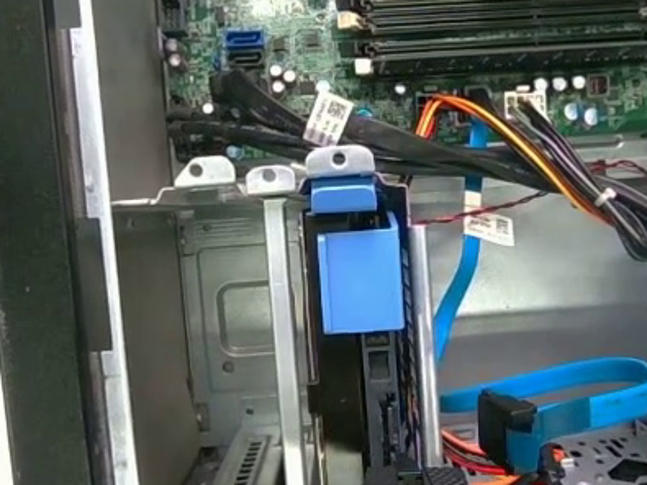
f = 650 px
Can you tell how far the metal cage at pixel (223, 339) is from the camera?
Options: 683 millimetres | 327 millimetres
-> 327 millimetres
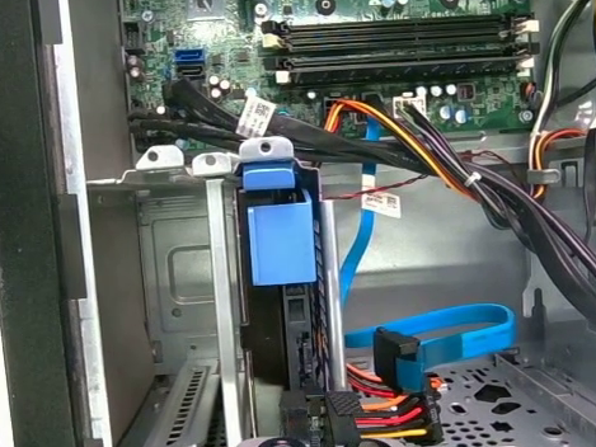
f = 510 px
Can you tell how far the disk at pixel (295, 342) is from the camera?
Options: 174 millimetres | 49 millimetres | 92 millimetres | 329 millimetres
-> 174 millimetres
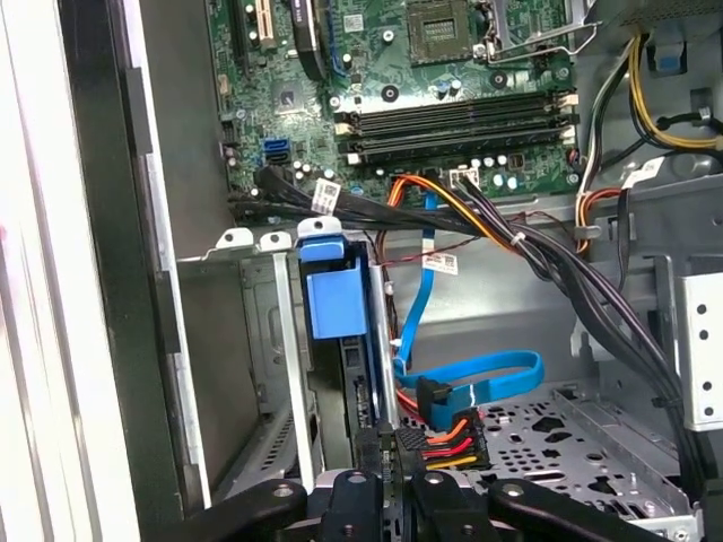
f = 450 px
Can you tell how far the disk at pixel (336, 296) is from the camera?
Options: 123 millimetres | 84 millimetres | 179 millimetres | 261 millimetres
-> 179 millimetres
